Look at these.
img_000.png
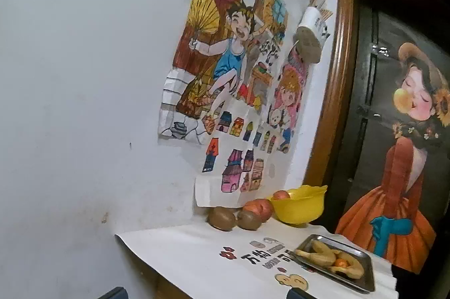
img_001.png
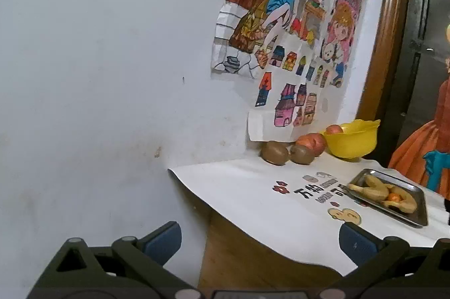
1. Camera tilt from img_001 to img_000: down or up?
Up.
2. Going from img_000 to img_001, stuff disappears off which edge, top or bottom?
Top.
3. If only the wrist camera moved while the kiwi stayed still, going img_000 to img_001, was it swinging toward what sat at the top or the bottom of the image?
The bottom.
